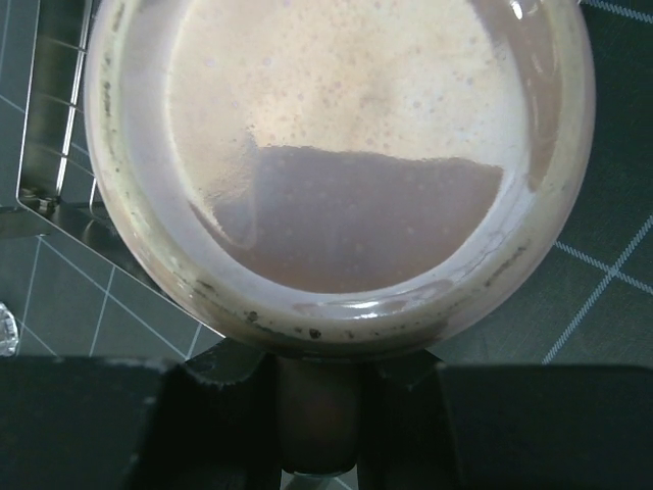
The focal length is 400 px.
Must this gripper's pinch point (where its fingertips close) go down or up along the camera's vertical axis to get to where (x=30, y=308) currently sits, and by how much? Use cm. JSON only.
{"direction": "down", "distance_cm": 5.0}

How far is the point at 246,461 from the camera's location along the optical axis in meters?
0.06

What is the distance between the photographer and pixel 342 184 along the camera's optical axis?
80 millimetres

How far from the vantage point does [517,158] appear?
0.08 meters

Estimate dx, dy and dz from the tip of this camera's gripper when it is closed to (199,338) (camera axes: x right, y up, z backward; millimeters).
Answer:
(-101, -58, -173)

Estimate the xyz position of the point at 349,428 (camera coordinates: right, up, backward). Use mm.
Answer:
(4, -38, -82)

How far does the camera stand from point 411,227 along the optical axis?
0.08 metres

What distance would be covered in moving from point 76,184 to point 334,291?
355mm

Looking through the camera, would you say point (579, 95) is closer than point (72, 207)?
Yes

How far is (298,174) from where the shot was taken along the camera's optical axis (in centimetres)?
8.0

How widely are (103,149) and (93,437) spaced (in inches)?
2.66

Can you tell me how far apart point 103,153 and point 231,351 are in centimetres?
4.9

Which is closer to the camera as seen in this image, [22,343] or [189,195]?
[189,195]

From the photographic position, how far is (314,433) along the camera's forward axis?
0.08m

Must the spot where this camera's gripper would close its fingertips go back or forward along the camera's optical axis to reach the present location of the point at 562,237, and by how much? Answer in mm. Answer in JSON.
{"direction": "forward", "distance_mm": 58}

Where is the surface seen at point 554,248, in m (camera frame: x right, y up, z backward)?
(0.120, -0.002, -0.209)

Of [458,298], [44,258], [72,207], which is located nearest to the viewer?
[458,298]

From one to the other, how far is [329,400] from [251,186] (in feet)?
0.15

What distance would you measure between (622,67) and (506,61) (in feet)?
0.51

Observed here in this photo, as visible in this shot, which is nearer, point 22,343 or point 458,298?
point 458,298

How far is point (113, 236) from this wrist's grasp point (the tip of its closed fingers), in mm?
188

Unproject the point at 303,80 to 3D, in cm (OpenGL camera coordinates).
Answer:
(-0.5, 3.2, -7.8)

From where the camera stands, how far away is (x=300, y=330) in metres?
0.07

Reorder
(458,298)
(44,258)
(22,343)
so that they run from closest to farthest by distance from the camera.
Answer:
(458,298)
(44,258)
(22,343)

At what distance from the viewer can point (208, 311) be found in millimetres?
77

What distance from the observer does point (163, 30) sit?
85 millimetres

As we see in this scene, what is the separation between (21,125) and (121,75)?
40.0 cm
